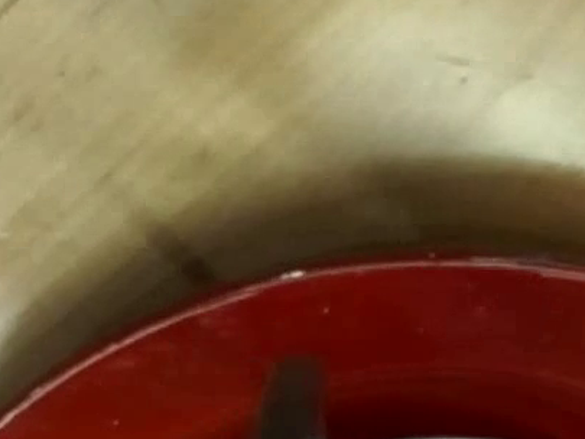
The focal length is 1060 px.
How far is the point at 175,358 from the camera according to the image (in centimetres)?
21.4

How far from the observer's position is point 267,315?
209 millimetres

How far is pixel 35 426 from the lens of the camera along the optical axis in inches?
8.62

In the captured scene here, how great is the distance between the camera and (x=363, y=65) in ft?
0.679

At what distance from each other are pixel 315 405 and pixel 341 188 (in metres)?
0.089

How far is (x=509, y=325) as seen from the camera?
212 millimetres

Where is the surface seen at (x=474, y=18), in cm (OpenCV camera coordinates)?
(3.5, -3.9, 20.2)

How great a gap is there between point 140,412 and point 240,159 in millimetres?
56

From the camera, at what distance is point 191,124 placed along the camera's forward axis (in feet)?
0.700

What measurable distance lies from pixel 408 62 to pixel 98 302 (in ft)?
0.276

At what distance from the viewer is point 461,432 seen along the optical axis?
23.4 centimetres

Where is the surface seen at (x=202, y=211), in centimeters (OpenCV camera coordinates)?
(-1.8, -0.1, 22.2)

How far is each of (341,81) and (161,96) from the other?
0.114 feet

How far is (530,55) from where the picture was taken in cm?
20.5

